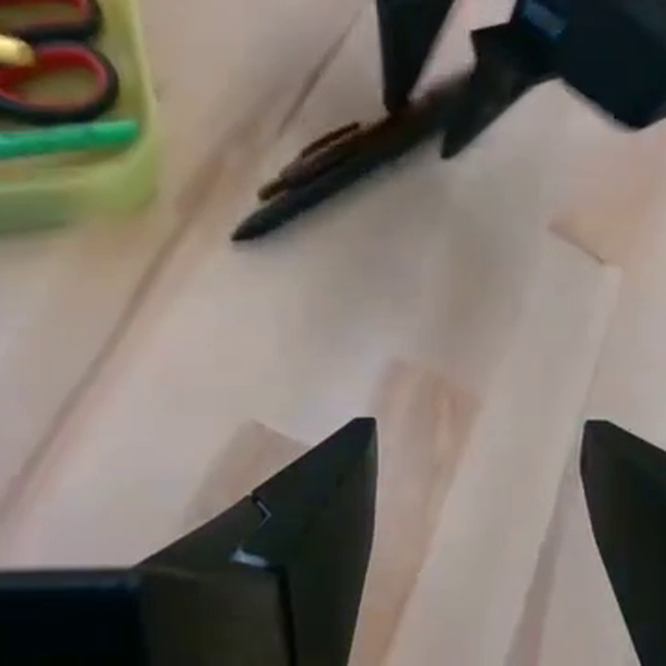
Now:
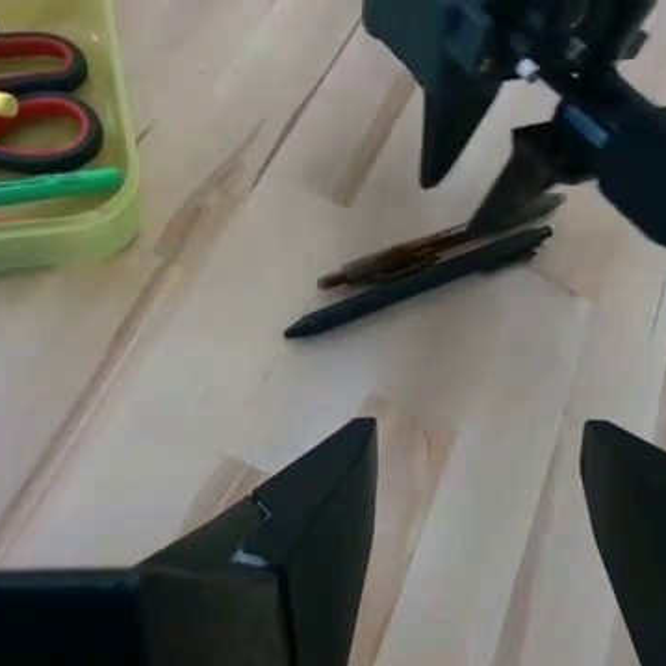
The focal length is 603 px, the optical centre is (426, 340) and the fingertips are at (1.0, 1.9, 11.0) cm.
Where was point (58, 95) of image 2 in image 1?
[74, 44]
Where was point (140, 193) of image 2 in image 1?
[157, 147]
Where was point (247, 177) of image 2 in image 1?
[269, 131]
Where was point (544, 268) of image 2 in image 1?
[571, 232]
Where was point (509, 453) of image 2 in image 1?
[534, 424]
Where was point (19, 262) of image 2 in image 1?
[33, 216]
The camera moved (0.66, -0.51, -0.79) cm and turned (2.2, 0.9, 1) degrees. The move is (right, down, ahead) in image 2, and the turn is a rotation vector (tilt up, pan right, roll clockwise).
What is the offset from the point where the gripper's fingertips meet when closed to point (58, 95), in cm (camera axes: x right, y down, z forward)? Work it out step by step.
Match in image 1: (74, 44)
Lens distortion: small
Without the rotation = (74, 44) rotated by (-2.2, -0.9, -1) degrees = (63, 76)
Shift in y = 76 - 95 = -19 px
Pixels from centre = 76 - 340 = -264 px
Depth = (focal length * move down - pixels from centre * move ahead) / shift = (603 * (-0.51) - (-264) * (-0.79)) / (-19) = (-307.53 - 208.56) / (-19) = -516.09 / (-19) = 27.2 cm
Right of the camera: about -16.8 cm
Down from the camera: about -11.2 cm
Offset = (right, down, depth) - fingertips = (-16.8, -11.2, 27.2) - (1.0, 1.9, 11.0) = (-17.8, -13.1, 16.2) cm
Would the fingertips close on that exact spot? no
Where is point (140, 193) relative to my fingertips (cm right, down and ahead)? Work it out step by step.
Match in image 1: (157, 147)
Lens distortion: small, but the parallax is too slight for a reliable depth
Depth by eye: about 26.8 cm
Right of the camera = (x - centre x) * depth / focal length = (140 - 426) * 26.8 / 603 = -12.7 cm
Down from the camera = (y - centre y) * depth / focal length = (193 - 340) * 26.8 / 603 = -6.5 cm
Offset = (right, down, depth) - fingertips = (-12.7, -6.5, 26.8) - (1.0, 1.9, 11.0) = (-13.7, -8.4, 15.8) cm
Would the fingertips close on that exact spot? no
